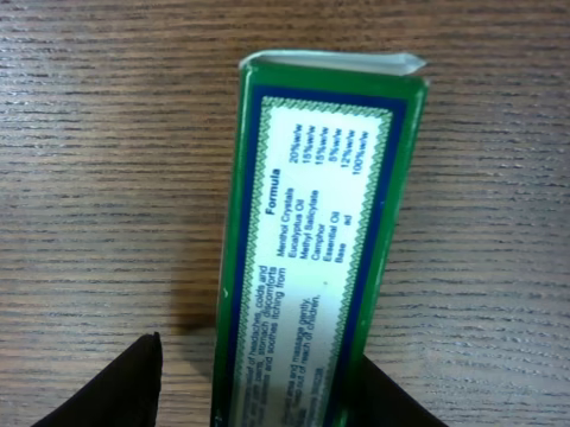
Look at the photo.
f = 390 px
(1) please estimate depth for the spot at pixel (198, 369)
A rough figure will do. Tell me briefly.
Solution: 11 cm.
(2) How far away from the viewer does the spot at pixel (409, 50) sit? A rough figure will do. Answer in a sentence.
Solution: The spot at pixel (409, 50) sits about 8 cm away.
(3) What distance is the spot at pixel (177, 257) from the camera at? A rough figure will do. Tell me briefly.
Solution: Somewhere near 10 cm.
(4) The spot at pixel (292, 248) or the spot at pixel (434, 70), which one's closer? Tell me briefly.
Solution: The spot at pixel (292, 248).
